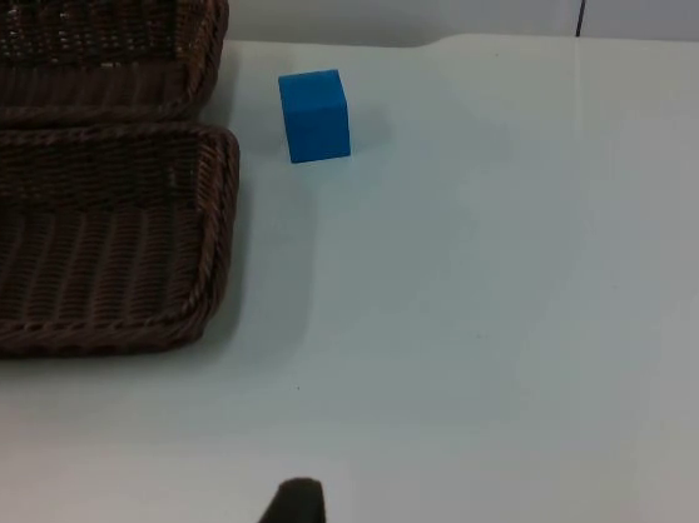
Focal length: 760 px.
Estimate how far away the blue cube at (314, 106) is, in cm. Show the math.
Physical span ~ 6.6 cm
Edge pixels: (310, 73), (322, 159)
Span in the image = sqrt((322 - 310)**2 + (159 - 73)**2) = 87 px
Depth = focal length * physical span / span in the image = 760 * 6.6 / 87 = 57.7 cm
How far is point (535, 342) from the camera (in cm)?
48.8
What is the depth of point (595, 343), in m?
0.485
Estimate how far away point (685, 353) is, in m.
0.477
